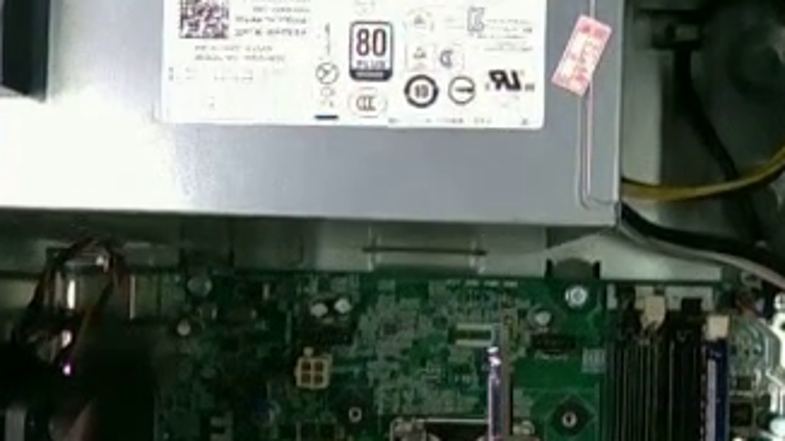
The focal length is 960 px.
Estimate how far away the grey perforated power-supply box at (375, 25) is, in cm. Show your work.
Real span ≈ 11.5 cm
Edge pixels: (52, 15), (620, 33)
Span in the image = √((620 - 52)² + (33 - 15)²) = 568 px
Depth = focal length · real span / span in the image = 960 · 11.5 / 568 = 19.4 cm
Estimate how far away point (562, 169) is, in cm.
19.4
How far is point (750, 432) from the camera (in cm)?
33.0
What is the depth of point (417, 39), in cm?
19.3
